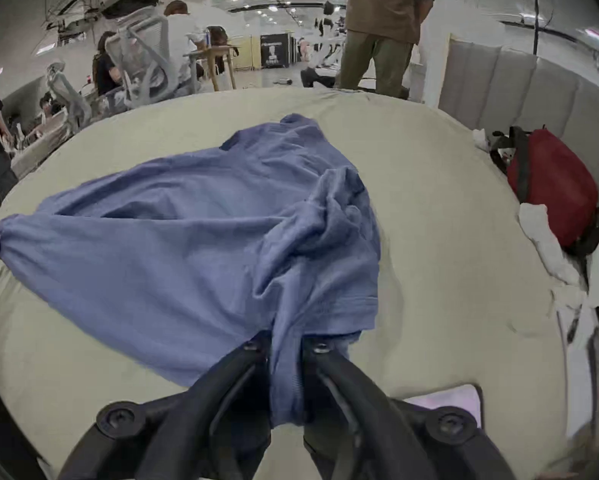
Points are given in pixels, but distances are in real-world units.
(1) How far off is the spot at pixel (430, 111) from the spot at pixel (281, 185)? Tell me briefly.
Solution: Around 0.820m.
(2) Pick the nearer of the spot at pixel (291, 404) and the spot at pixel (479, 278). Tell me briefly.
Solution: Closer: the spot at pixel (291, 404)
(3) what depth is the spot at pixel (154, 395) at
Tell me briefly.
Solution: Its depth is about 0.107m.
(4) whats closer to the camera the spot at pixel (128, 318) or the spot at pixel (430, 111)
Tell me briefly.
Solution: That would be the spot at pixel (128, 318).
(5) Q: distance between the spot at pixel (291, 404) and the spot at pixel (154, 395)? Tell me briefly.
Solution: My estimate is 0.112m.
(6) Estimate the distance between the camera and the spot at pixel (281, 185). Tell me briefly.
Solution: Somewhere near 0.220m.
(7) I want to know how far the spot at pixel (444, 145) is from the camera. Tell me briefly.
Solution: It's about 0.406m away.
